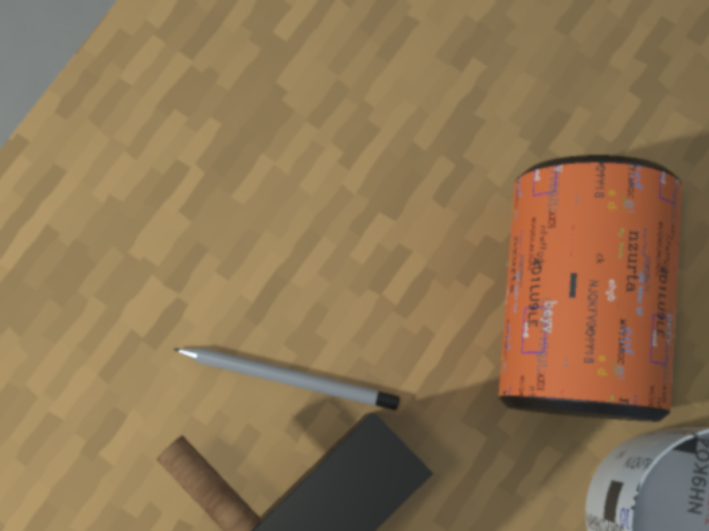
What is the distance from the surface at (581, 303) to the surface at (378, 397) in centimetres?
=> 11 centimetres
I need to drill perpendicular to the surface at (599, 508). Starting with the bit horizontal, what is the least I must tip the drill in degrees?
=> 2°
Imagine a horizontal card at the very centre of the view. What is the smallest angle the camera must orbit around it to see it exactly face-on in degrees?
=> 11°
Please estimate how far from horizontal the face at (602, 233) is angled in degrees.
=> 12°
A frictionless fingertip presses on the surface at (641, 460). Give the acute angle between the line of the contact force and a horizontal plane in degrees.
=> 0°
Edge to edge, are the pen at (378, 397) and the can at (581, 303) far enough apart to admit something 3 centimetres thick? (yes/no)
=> yes
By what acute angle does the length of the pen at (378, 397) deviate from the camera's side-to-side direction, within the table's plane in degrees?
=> 13°
